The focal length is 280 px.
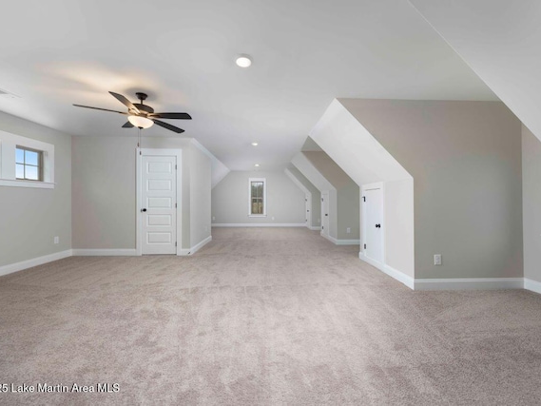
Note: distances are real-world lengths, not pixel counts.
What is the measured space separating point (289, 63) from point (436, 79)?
5.14ft

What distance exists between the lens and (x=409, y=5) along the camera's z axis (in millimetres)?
1737

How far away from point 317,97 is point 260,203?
927 cm

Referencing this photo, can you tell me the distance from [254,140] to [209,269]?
110 inches

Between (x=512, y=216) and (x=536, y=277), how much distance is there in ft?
2.50

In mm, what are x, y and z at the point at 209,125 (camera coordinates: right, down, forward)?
(-1012, -1303, 4704)

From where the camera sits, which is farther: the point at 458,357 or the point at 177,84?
the point at 177,84

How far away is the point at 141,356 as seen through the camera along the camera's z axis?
196 cm

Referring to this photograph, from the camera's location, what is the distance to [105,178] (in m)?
5.69

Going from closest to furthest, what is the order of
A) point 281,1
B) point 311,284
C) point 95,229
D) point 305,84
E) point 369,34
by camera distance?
1. point 281,1
2. point 369,34
3. point 305,84
4. point 311,284
5. point 95,229

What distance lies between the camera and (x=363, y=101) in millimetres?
3453

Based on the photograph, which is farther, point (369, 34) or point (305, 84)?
point (305, 84)

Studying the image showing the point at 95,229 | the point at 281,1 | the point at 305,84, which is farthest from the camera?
the point at 95,229

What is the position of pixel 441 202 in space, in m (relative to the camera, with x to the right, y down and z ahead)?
(2.17, -0.01, 3.50)

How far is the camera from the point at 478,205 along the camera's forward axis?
3.49m

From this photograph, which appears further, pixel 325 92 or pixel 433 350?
pixel 325 92

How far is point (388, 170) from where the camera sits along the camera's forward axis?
12.9 feet

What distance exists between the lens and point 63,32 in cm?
213

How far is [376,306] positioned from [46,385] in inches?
107

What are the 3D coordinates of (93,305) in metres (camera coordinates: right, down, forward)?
(-1.82, 1.06, 2.93)

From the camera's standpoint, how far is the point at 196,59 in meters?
2.51

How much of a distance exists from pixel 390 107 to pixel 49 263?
5.95 m

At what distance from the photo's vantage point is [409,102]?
3.48m
